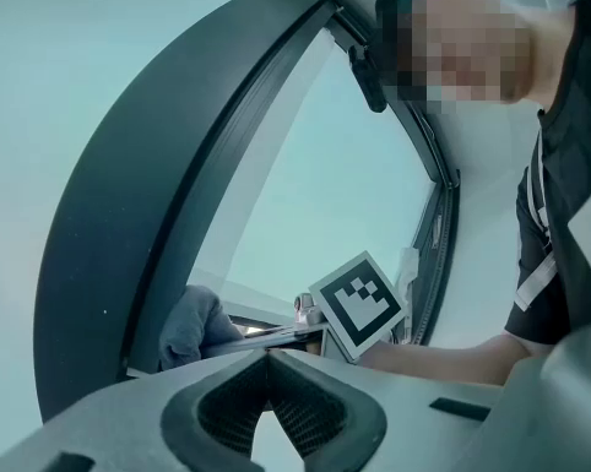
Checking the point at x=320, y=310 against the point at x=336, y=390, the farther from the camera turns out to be the point at x=320, y=310.
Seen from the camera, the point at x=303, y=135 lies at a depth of 0.40 m.
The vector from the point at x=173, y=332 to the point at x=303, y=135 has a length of 0.43 m.
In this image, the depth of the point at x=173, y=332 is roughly 0.12 m.
